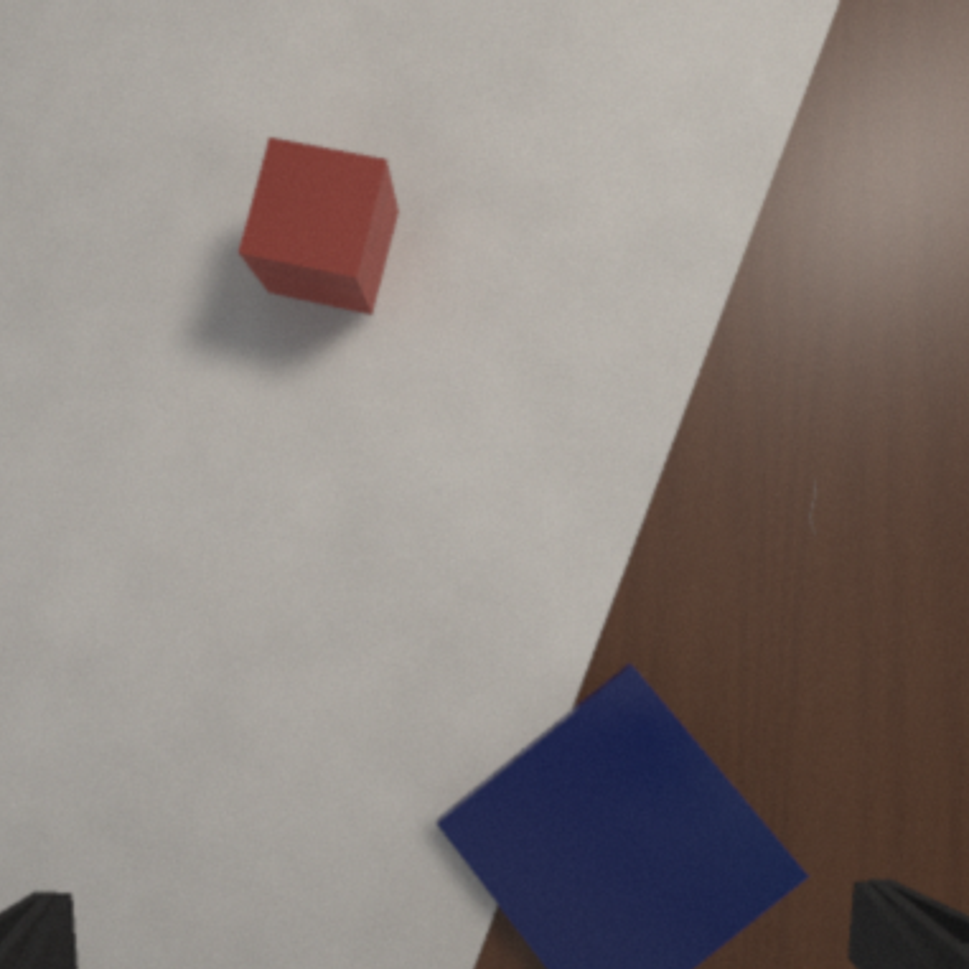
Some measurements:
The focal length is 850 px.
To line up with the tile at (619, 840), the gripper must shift right.
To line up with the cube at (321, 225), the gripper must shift left.
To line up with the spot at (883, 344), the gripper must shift right.
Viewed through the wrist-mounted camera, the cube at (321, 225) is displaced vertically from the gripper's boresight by 107 millimeters up.
